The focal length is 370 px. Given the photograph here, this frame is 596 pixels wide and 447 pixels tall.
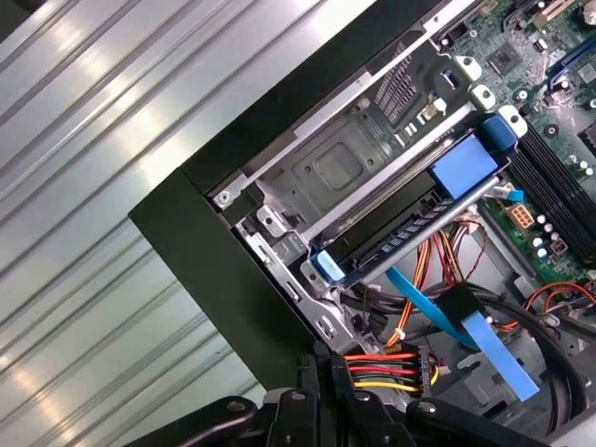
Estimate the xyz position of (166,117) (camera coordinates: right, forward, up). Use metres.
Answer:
(-0.127, 0.352, 0.106)

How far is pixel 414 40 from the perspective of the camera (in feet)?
0.557

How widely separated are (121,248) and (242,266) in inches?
9.45

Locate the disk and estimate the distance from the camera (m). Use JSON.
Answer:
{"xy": [396, 235], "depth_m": 0.189}

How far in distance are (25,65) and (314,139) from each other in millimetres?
293

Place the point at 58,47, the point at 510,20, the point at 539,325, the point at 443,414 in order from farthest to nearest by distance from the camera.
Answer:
the point at 58,47 > the point at 510,20 > the point at 539,325 > the point at 443,414

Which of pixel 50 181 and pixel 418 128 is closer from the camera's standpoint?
pixel 418 128

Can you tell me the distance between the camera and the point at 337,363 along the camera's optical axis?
13.8 centimetres

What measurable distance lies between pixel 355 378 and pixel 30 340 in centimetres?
36.6

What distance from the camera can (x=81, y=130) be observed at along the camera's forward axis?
1.178 feet

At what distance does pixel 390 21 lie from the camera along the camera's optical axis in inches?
6.49

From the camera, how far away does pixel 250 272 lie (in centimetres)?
17.4

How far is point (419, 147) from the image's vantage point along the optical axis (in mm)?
185

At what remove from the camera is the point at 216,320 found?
177 mm

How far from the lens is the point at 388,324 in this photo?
0.958 ft

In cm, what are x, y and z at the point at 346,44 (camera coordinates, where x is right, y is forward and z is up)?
(2.2, 16.6, 8.4)

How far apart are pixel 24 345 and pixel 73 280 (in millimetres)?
87

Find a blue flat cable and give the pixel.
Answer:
(484, 349)

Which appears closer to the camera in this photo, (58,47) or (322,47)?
(322,47)
